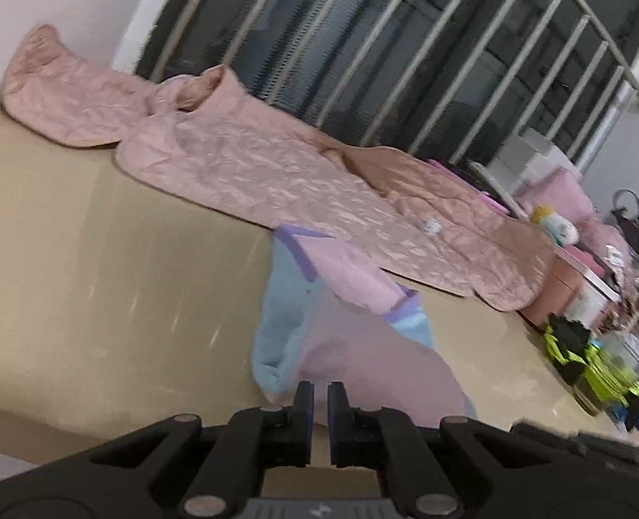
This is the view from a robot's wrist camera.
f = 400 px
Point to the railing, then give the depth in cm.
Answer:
(x=429, y=39), 86.0 centimeters
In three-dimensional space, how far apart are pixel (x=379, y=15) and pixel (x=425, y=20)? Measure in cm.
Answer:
15.8 centimeters
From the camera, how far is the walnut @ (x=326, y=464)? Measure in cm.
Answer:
No walnut in view
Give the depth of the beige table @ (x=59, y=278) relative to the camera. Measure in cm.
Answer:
19.7 centimeters
